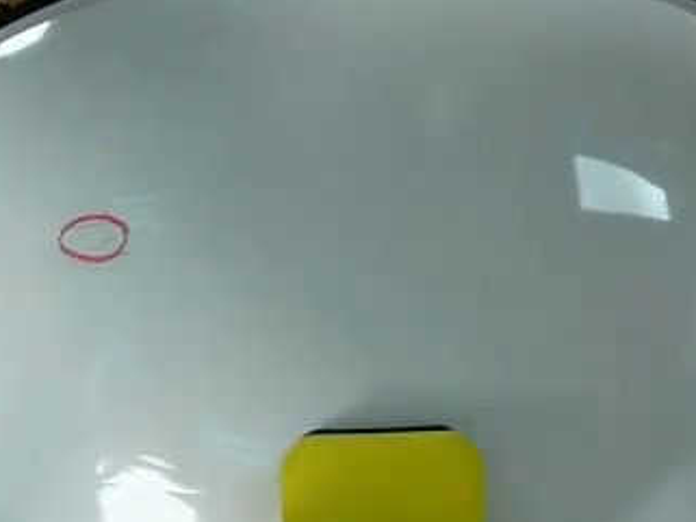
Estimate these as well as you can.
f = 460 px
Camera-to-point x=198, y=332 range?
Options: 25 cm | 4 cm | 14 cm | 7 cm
14 cm
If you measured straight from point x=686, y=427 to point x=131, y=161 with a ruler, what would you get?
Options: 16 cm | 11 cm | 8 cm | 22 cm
22 cm
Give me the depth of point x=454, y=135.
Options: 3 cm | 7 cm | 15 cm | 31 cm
15 cm
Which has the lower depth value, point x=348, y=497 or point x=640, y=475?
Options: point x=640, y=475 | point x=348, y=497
point x=348, y=497
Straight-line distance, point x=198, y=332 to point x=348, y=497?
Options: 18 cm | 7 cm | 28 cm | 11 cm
7 cm
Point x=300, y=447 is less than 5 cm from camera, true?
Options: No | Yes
No
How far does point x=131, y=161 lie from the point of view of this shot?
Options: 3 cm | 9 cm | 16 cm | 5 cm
16 cm
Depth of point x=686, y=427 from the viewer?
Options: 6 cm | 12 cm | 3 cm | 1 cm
12 cm
